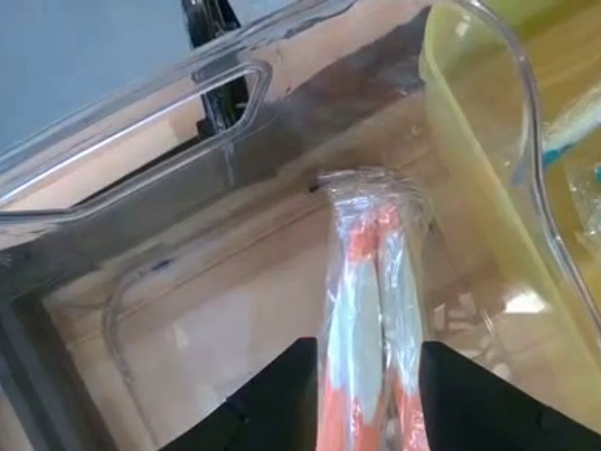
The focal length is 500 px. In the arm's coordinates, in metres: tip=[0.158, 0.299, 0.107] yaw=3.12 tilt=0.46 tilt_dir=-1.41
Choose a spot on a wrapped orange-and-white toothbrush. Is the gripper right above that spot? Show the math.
Wrapped orange-and-white toothbrush: at (356, 333)
Going straight down, the gripper lands at: (372, 358)
Error right in the image ≈ -0.005 m
Error up in the image ≈ 0.009 m
Image right, in the arm's axes = (cos(yaw), sin(yaw)) = (cos(3.12), sin(3.12)) = (-1.000, 0.022)
Image up, in the arm's axes = (-sin(yaw), cos(yaw)) = (-0.022, -1.000)
Move = error right × image right + error up × image up = -0.005 × (-1.000, 0.022) + 0.009 × (-0.022, -1.000) = (0.005, -0.009) m
Goal = tip + move = (0.158, 0.299) + (0.005, -0.009) = (0.163, 0.290) m
Distance to move = √(0.005² + (-0.009)²) = 0.010 m
Lined up (within 0.02 m)? 0.010 < 0.02, so yes
